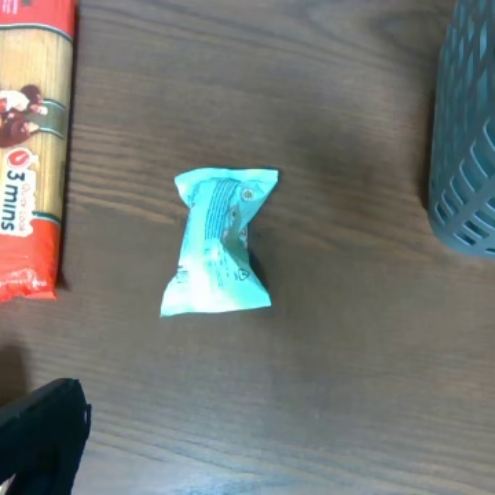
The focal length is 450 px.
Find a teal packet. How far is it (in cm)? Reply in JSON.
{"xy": [215, 286], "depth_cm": 32.4}
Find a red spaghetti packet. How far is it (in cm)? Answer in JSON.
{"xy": [4, 200], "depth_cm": 33.6}
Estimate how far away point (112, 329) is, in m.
0.34
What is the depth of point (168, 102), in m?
0.41
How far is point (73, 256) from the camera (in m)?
0.36
